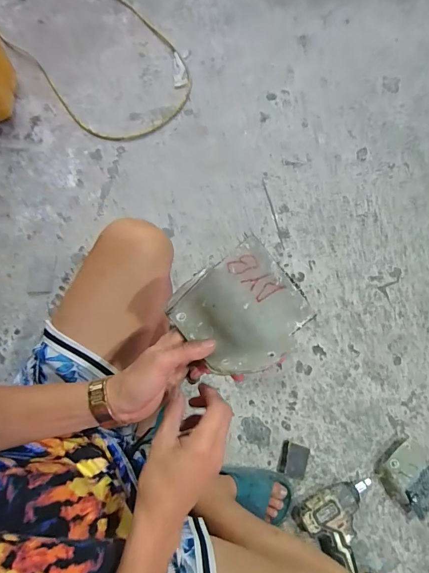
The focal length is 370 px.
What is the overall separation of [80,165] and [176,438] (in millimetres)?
1053

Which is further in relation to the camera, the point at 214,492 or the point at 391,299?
the point at 391,299

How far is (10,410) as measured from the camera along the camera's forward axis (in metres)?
0.371

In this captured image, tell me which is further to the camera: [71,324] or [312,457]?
[312,457]

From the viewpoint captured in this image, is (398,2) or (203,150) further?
(398,2)

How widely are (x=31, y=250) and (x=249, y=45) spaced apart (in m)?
1.064

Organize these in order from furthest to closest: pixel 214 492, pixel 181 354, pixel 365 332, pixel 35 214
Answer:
pixel 35 214 → pixel 365 332 → pixel 214 492 → pixel 181 354

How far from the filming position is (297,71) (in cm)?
134.8

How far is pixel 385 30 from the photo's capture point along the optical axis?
1.434 m

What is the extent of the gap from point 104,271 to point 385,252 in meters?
0.804

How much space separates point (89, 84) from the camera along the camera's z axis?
4.685 ft

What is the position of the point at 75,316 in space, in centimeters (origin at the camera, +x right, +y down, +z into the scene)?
(-18.4, 4.4, 50.6)

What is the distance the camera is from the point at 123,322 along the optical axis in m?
0.508

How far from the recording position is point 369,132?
47.66 inches

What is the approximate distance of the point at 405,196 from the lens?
1.079 meters

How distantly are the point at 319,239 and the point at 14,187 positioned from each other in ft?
2.975

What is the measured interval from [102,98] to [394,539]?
5.082ft

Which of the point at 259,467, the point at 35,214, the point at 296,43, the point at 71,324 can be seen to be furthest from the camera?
the point at 296,43

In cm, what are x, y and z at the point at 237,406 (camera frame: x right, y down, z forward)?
(5.8, 28.6, 84.1)

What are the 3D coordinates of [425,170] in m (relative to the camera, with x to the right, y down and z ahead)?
(0.655, -0.352, 1.121)

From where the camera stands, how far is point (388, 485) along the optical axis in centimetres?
72.7

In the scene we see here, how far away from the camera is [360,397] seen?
828mm

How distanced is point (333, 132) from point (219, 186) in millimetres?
435
